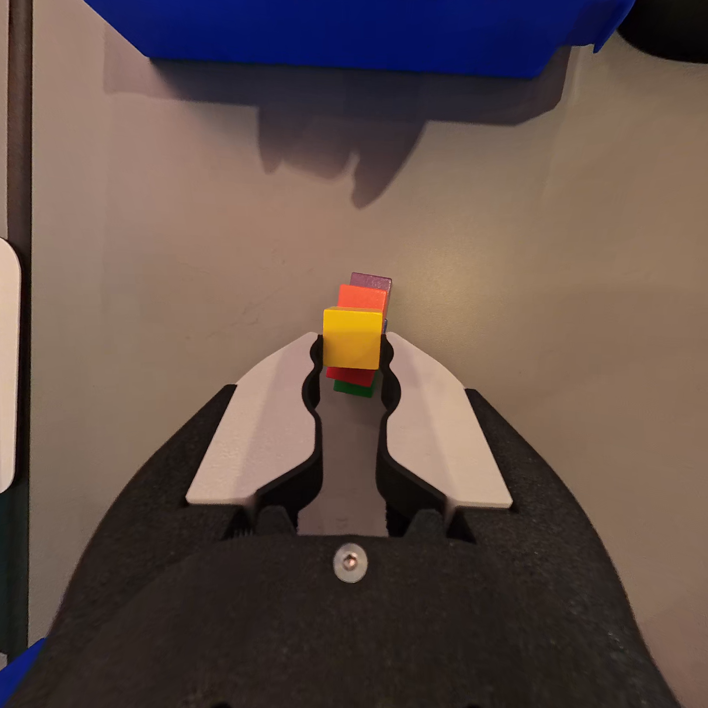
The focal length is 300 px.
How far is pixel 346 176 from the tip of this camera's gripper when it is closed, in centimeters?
12.5

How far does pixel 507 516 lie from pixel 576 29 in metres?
0.220

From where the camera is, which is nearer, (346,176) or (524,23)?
(524,23)

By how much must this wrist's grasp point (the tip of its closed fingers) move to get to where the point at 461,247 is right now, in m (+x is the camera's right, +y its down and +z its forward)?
(0.071, -0.062, 0.050)

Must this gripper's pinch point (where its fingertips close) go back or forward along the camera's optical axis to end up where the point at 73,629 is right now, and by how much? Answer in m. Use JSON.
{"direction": "back", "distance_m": 0.100}

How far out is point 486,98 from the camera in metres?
0.184

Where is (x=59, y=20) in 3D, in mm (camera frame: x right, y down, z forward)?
(-218, -246, 220)

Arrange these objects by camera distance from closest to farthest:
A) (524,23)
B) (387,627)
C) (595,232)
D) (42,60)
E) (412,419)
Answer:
(387,627), (412,419), (524,23), (595,232), (42,60)

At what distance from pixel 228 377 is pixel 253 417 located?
160 mm

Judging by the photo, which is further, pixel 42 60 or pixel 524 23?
pixel 42 60

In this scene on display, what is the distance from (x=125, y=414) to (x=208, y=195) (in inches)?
7.28

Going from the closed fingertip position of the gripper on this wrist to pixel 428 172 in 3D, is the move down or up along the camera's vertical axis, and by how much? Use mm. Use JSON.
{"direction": "up", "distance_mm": 110}

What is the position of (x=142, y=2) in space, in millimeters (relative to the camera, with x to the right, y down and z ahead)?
(-116, -194, 164)

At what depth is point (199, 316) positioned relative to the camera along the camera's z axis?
22.5cm

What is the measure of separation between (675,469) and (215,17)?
0.384 meters

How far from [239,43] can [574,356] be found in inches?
11.29

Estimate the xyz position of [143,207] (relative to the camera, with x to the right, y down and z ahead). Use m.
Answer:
(-0.158, -0.110, 0.224)

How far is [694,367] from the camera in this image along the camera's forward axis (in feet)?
0.592

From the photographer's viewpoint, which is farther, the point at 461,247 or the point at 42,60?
the point at 42,60

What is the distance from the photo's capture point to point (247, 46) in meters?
0.185

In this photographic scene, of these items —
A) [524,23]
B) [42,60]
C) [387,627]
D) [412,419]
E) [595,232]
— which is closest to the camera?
[387,627]

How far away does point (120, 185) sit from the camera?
225 mm

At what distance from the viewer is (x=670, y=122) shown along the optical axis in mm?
171

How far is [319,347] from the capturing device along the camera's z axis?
12.3cm

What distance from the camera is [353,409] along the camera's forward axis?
0.704 ft

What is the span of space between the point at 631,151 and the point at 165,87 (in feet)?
1.017

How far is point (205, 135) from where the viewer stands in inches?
8.33
